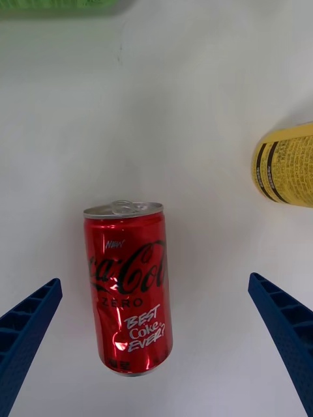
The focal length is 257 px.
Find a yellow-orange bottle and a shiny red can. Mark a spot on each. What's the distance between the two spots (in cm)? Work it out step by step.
Yellow-orange bottle: at (284, 164), depth ≈ 17.7 cm
Shiny red can: at (129, 287), depth ≈ 14.8 cm
Difference across the image ≈ 13.0 cm
Depth difference = 17.7 − 14.8 = 2.9 cm
Straight-line distance = √(difference across the image² + depth difference²) = √(13.0² + 2.9²) = 13.3 cm
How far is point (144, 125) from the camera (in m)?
0.189
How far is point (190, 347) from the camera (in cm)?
22.3
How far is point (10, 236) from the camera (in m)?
0.175
